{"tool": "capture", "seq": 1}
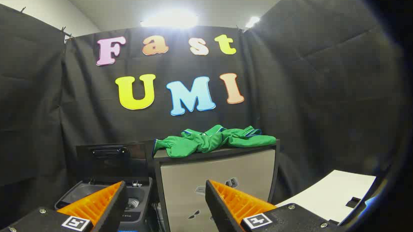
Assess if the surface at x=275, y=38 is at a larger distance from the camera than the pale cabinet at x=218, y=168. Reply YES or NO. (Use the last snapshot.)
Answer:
YES.
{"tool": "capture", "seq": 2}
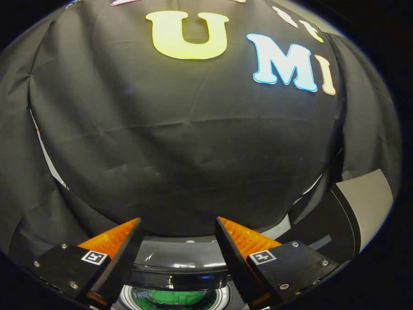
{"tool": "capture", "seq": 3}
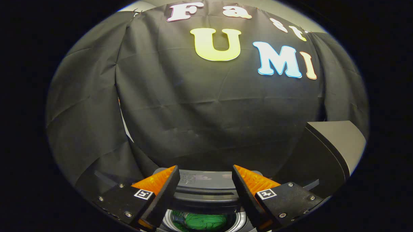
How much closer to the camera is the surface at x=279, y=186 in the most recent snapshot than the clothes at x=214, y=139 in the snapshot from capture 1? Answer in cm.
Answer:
40.5 centimetres.
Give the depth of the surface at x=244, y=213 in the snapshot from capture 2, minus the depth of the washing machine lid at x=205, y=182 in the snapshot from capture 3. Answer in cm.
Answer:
60.9 centimetres.
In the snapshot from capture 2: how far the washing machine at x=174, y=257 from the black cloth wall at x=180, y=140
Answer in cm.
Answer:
Approximately 44.0 centimetres.
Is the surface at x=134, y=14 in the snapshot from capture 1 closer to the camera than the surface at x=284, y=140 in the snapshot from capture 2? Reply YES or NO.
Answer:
NO.
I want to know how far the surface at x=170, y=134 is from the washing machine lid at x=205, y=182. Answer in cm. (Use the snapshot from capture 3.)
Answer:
Approximately 42.8 centimetres.
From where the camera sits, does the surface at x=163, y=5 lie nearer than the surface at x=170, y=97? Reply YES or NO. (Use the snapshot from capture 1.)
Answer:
NO.
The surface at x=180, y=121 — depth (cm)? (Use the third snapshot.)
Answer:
Approximately 62.6 centimetres.
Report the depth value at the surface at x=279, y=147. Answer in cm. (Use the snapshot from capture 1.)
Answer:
Approximately 52.5 centimetres.
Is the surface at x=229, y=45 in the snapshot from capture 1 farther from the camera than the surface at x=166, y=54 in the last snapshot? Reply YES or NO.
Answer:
YES.
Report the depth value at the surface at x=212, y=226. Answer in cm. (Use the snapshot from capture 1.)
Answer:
Approximately 50.4 centimetres.
